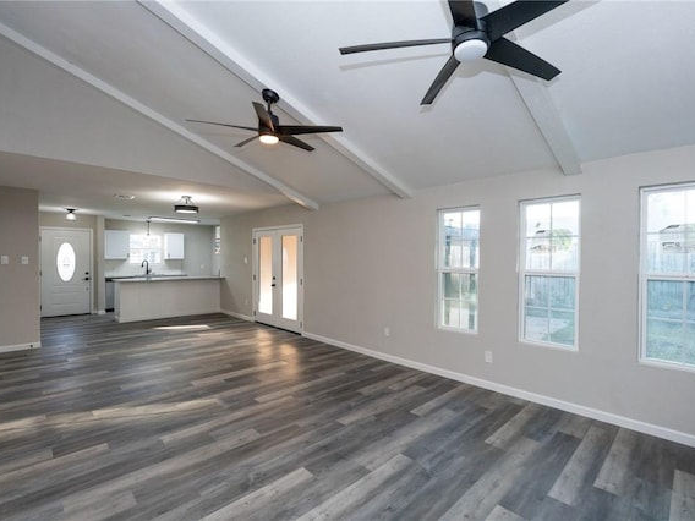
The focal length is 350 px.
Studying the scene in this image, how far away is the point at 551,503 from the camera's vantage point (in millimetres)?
2178

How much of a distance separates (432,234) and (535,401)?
2278 millimetres

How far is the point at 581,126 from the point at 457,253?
200 cm

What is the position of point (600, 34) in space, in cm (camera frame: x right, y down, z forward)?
(162, -145, 220)

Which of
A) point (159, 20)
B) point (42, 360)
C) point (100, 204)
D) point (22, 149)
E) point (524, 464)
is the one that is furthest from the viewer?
point (100, 204)

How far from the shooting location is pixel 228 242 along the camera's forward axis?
9.20 m

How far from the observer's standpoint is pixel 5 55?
3.73 metres

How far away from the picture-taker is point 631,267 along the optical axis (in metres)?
3.12

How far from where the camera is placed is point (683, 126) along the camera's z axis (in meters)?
2.68

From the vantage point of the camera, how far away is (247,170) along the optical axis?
5.42 m

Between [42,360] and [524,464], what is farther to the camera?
[42,360]

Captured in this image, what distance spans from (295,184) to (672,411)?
5.24 metres

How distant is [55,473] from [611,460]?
4043mm

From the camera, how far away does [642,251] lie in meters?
3.10

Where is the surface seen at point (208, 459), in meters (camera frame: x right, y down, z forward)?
(-1.04, 1.49, 2.67)

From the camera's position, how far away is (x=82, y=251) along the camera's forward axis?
359 inches

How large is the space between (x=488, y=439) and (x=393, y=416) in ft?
2.85

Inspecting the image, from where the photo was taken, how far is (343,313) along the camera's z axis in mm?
5993

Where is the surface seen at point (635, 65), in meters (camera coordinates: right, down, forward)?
(1.97, -1.33, 2.34)

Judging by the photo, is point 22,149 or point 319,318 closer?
point 22,149

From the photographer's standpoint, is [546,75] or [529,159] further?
[529,159]

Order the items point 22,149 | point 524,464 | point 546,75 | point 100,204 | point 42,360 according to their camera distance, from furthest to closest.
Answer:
point 100,204, point 42,360, point 22,149, point 524,464, point 546,75

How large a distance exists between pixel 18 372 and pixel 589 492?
623 centimetres
